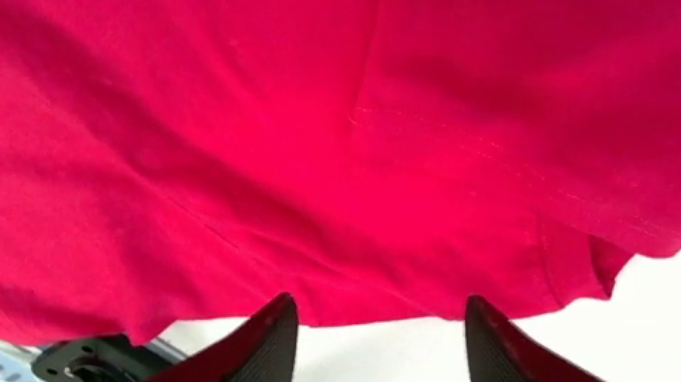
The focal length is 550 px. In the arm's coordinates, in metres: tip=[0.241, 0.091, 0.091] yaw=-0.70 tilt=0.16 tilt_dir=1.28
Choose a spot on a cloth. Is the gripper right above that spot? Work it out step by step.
Cloth: at (372, 107)
Going straight down, the gripper lands at: (394, 148)
Error right in the image ~ -0.009 m
Error up in the image ~ 0.016 m
Image right, in the arm's axes = (cos(yaw), sin(yaw)) = (cos(-0.70), sin(-0.70)) = (0.765, -0.644)
Image up, in the arm's axes = (-sin(yaw), cos(yaw)) = (0.644, 0.765)
Move = error right * image right + error up * image up = -0.009 * (0.765, -0.644) + 0.016 * (0.644, 0.765) = (0.003, 0.018) m
Goal = tip + move = (0.241, 0.091) + (0.003, 0.018) = (0.244, 0.109) m
Distance to move = sqrt(0.003**2 + 0.018**2) = 0.018 m
Lined up (within 0.02 m)? 0.018 < 0.02, so yes
